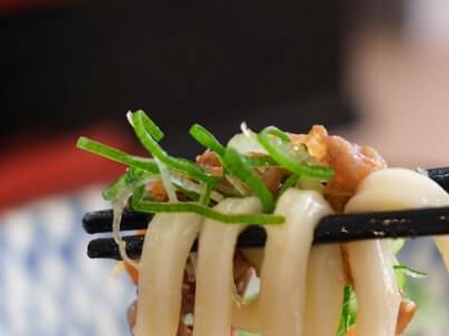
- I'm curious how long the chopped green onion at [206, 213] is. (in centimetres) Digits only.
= 2.5
